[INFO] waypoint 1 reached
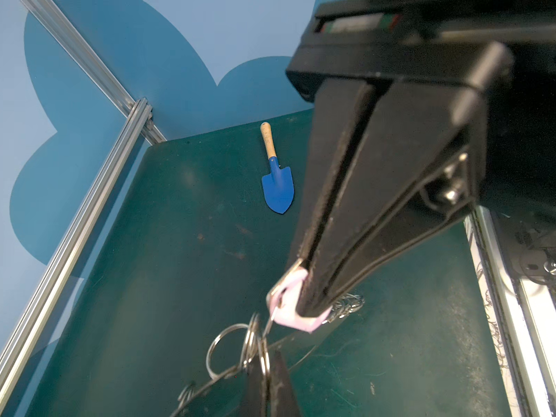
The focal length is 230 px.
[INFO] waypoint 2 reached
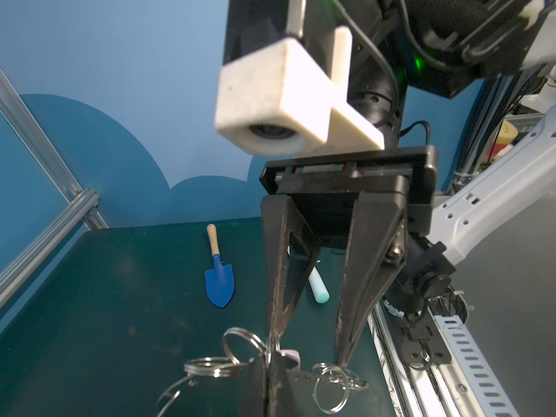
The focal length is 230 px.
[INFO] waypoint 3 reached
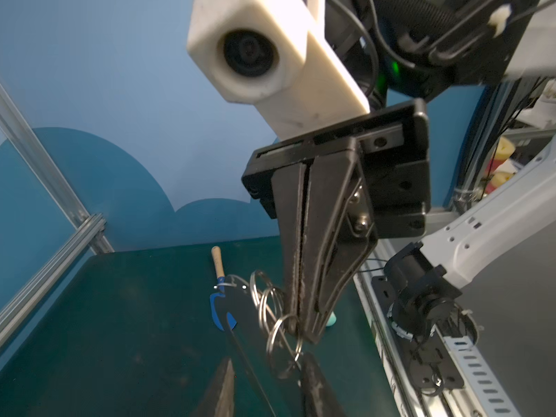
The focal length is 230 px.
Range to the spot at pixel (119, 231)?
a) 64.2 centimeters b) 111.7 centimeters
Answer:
a)
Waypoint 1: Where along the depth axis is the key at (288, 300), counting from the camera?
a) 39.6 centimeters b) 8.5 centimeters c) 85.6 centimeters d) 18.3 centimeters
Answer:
b)
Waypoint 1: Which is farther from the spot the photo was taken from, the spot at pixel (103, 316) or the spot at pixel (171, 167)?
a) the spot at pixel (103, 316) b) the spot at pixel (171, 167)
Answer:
b)
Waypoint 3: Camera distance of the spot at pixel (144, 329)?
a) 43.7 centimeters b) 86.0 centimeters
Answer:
a)
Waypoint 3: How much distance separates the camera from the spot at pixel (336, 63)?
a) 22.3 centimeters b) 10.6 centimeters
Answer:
b)
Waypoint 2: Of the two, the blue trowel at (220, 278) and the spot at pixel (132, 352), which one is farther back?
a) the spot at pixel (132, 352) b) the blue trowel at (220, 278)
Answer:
b)
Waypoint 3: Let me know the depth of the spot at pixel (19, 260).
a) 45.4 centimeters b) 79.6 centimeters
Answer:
a)
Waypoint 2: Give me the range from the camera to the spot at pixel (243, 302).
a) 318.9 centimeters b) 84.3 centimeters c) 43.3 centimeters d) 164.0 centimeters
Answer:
c)
